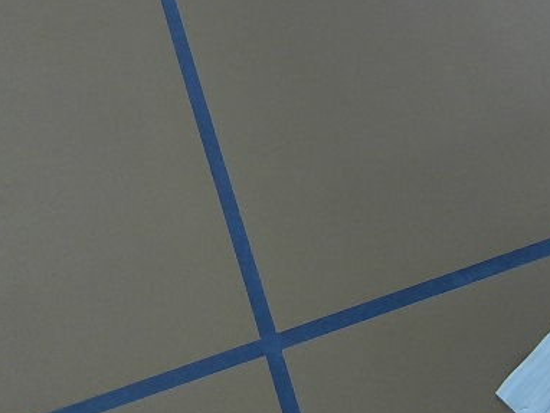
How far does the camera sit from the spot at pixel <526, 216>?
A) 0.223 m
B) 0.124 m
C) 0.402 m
C
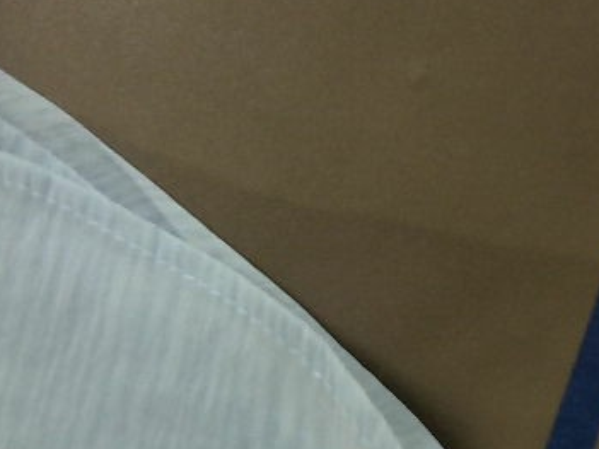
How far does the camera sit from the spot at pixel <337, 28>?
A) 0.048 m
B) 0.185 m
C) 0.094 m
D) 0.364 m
B
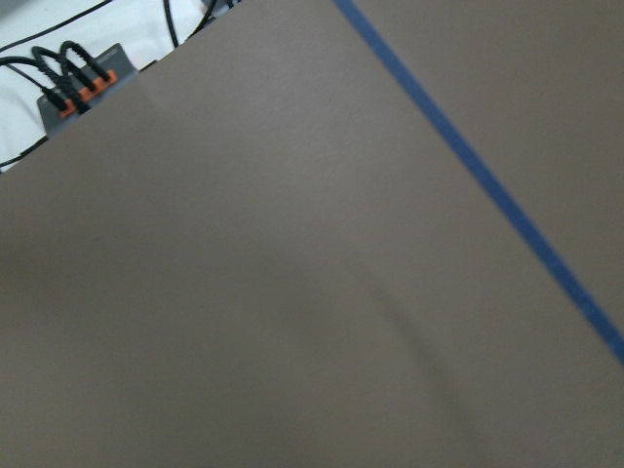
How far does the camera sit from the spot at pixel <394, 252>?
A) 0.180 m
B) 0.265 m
B
